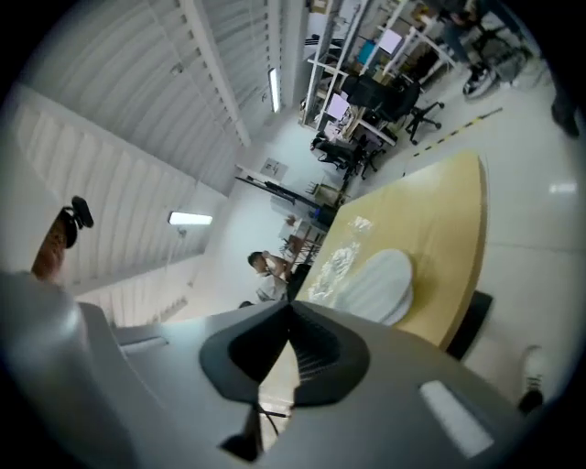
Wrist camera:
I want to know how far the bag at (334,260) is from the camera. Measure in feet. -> Looks like 1.6 ft.
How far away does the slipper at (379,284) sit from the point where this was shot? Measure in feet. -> Approximately 0.7 ft.
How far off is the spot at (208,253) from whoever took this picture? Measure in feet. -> Somewhere near 11.7 ft.
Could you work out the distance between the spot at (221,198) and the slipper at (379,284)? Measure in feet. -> My estimate is 12.8 ft.
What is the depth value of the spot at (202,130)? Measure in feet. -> The spot at (202,130) sits about 5.9 ft away.
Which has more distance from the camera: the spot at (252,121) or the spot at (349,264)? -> That would be the spot at (252,121).
